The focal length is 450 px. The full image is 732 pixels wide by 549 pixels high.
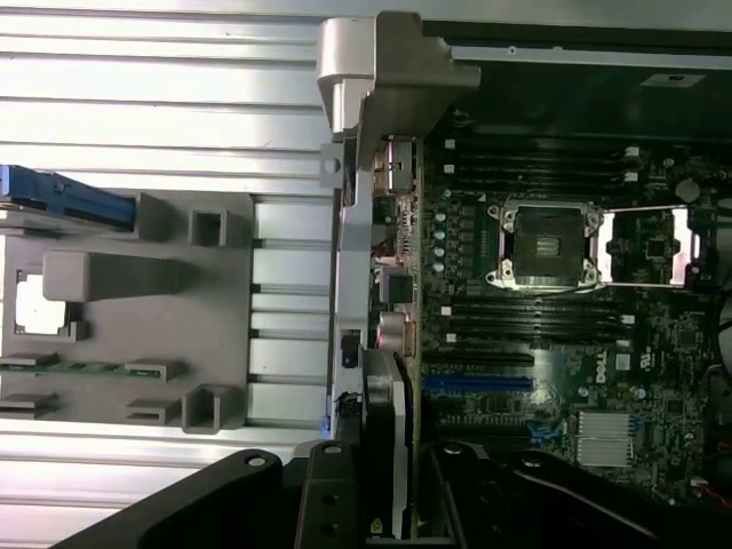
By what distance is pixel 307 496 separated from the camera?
0.279 feet

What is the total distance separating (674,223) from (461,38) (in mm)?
224

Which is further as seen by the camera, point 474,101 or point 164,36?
point 164,36

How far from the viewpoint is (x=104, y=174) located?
15.79 inches

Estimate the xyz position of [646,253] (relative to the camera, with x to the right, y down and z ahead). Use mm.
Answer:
(235, -22, 373)

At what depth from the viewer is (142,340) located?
0.395 meters

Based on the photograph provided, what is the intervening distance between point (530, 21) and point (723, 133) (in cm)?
18.1

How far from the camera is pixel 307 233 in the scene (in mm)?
397

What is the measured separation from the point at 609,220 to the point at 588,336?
0.318 feet

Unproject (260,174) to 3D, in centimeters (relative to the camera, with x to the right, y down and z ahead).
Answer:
(-9.3, -9.3, 39.8)

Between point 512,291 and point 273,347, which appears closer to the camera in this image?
point 512,291

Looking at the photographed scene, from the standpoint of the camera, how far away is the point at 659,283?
37.2 centimetres

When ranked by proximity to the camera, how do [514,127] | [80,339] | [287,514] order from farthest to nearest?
1. [80,339]
2. [514,127]
3. [287,514]

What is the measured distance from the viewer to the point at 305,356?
1.307 feet

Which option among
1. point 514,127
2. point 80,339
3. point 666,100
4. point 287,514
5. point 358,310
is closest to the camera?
point 287,514

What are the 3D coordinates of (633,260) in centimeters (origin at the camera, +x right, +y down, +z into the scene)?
(22.4, -1.6, 37.3)

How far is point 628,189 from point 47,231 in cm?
48.9

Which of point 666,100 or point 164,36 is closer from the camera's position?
point 666,100

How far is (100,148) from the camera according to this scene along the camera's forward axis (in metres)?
0.401

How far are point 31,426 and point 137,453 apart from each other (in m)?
0.101

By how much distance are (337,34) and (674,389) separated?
379 mm

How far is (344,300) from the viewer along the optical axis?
0.747 feet

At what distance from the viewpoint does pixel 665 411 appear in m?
0.374
